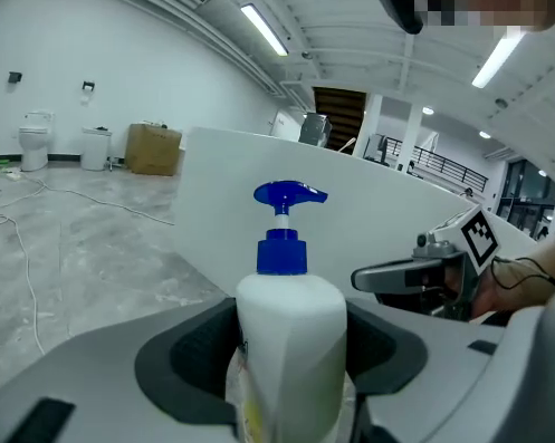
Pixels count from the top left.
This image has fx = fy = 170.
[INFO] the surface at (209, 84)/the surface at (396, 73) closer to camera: surface at (396, 73)
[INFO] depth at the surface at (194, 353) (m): 0.08
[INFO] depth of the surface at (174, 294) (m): 0.51
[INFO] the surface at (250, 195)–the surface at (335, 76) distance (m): 4.10
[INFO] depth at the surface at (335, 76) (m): 2.85
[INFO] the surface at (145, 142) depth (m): 1.74
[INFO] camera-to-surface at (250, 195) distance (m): 0.49
